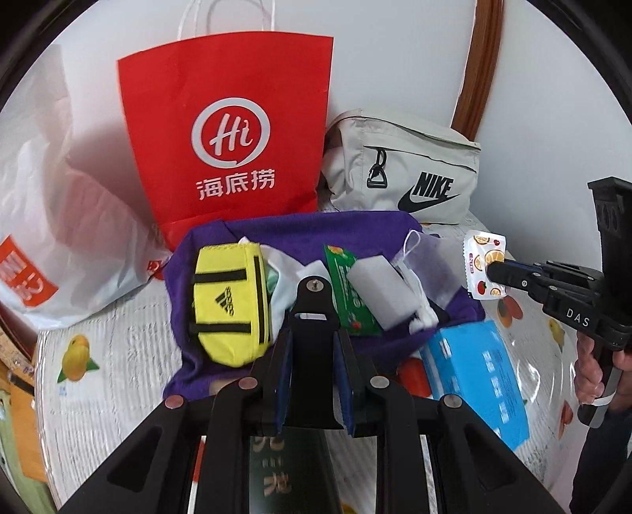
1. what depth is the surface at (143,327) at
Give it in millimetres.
230 mm
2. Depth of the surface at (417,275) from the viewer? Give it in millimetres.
314 mm
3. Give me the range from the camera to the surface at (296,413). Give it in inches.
4 in
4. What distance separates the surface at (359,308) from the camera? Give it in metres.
0.27 m
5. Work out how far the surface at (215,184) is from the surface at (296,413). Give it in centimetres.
26 cm
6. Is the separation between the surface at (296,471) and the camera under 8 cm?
no
